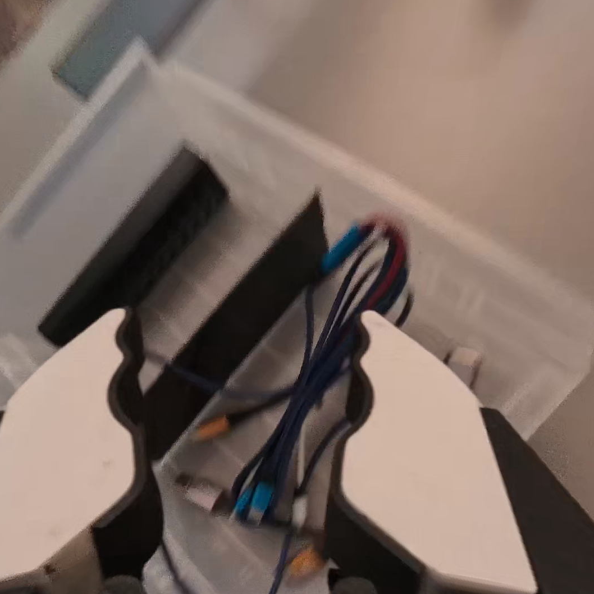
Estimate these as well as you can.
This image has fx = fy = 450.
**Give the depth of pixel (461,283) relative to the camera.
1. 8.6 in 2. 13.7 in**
1

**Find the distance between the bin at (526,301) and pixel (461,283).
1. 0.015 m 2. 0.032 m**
2

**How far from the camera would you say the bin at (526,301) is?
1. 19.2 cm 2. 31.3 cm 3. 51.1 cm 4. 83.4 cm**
1

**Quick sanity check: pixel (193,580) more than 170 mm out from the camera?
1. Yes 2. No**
1

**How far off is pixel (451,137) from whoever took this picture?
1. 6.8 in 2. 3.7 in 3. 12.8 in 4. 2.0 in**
3

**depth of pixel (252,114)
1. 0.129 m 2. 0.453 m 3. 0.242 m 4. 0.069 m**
3

